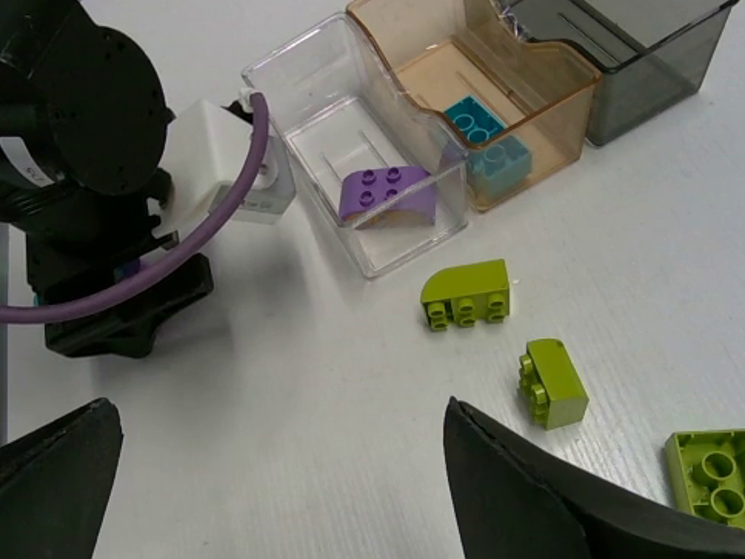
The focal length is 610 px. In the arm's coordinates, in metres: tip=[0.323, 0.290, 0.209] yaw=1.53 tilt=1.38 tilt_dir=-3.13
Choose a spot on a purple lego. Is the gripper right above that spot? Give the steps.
Purple lego: at (365, 188)
Where the gripper would land: (393, 544)
Error right in the image ≈ -0.001 m
Error up in the image ≈ 0.214 m
Image right, in the arm's axes = (cos(yaw), sin(yaw)) = (cos(1.53), sin(1.53)) = (0.041, 0.999)
Image up, in the arm's axes = (-sin(yaw), cos(yaw)) = (-0.999, 0.041)
Move = error right × image right + error up × image up = -0.001 × (0.041, 0.999) + 0.214 × (-0.999, 0.041) = (-0.214, 0.008) m
Target = tip + move = (0.323, 0.290) + (-0.214, 0.008) = (0.109, 0.298) m
Length of the move = √((-0.214)² + 0.008²) = 0.214 m
Lined up (within 0.02 m)? 0.214 ≥ 0.02, so no
